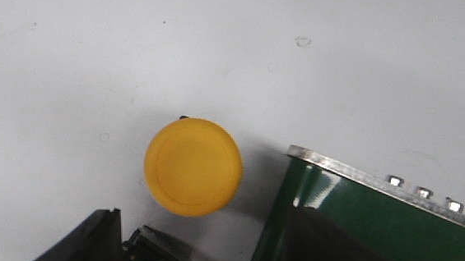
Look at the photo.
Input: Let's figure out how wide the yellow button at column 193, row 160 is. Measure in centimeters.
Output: 3.8 cm
